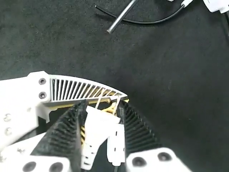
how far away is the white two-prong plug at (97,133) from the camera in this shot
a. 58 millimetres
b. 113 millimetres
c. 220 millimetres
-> b
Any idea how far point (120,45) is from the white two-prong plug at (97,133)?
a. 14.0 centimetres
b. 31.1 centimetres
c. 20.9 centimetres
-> a
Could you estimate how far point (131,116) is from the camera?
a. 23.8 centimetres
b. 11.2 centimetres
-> b
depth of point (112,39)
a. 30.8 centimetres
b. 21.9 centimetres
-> b
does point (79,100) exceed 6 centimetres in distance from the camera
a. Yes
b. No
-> a
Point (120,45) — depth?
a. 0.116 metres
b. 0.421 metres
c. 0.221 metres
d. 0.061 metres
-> c
